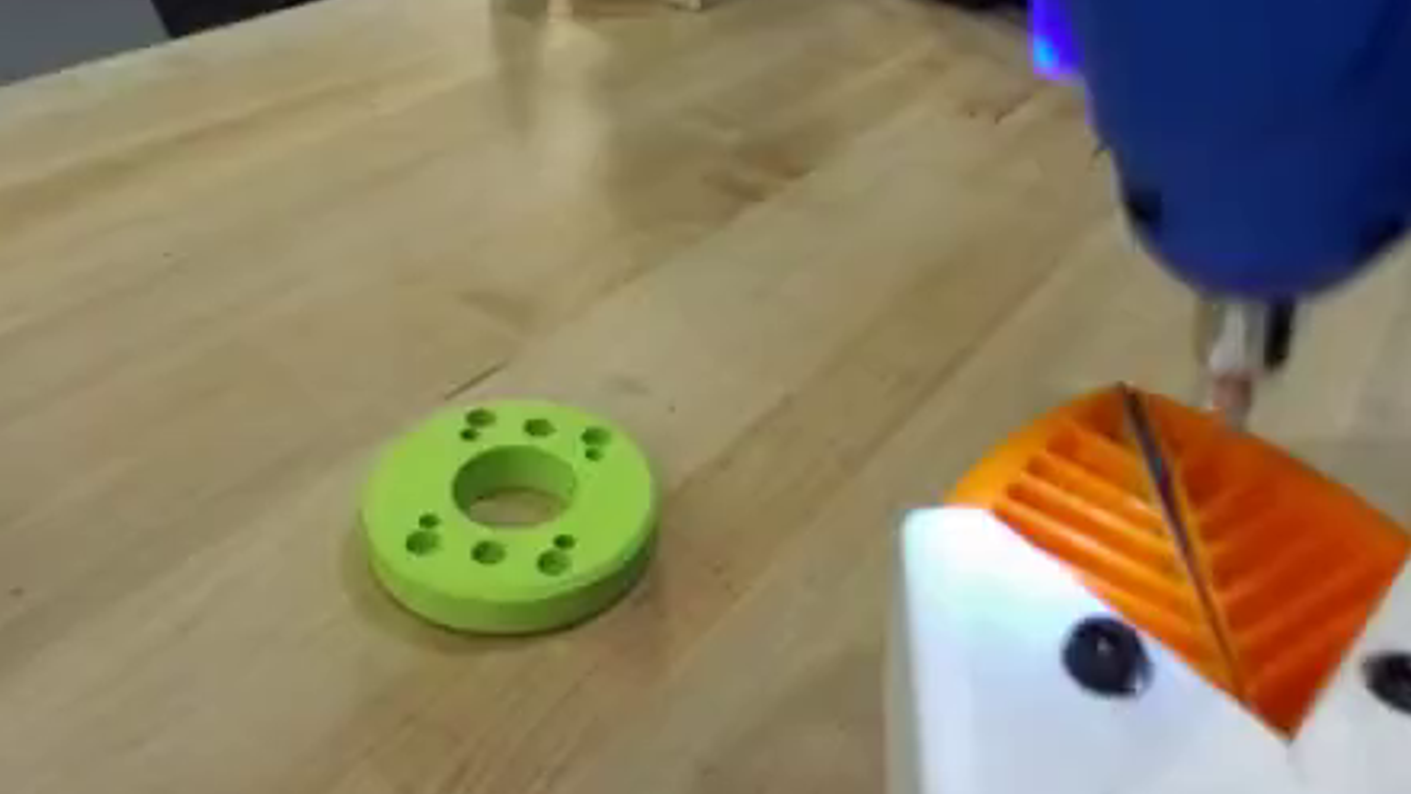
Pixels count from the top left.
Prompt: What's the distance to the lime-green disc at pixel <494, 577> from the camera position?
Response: 0.334 metres, roughly.

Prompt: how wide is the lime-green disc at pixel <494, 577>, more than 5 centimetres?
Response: Yes.

